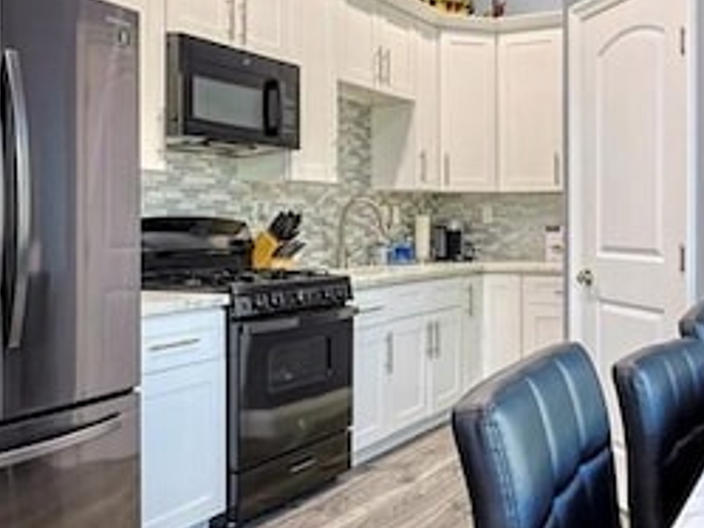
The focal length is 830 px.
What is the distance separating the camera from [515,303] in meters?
4.80

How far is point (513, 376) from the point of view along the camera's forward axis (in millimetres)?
1062

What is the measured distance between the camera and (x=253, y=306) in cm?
314

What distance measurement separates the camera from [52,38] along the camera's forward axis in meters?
2.22

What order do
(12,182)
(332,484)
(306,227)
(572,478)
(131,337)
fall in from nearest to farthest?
1. (572,478)
2. (12,182)
3. (131,337)
4. (332,484)
5. (306,227)

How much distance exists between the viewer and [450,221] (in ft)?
17.9

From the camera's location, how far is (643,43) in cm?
291

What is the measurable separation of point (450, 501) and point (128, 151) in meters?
1.93

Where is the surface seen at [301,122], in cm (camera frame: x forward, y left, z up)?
(394, 21, 66)

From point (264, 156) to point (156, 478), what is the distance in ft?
5.45

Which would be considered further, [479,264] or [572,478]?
[479,264]

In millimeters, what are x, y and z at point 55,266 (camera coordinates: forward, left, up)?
(2230, 722, -4)

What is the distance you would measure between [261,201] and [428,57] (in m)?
1.56

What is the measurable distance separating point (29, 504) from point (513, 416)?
1.58m

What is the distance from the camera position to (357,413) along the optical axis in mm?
3877

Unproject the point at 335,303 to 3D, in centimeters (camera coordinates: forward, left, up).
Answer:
(355, 5, -16)

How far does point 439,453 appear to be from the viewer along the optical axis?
4186 millimetres

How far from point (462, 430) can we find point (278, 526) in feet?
8.10

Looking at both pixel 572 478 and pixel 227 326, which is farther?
pixel 227 326

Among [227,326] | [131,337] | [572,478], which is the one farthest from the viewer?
[227,326]

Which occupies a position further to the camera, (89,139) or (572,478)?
(89,139)

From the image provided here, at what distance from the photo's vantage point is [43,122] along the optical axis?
2193 millimetres

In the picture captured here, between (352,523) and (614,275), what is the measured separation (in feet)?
4.59
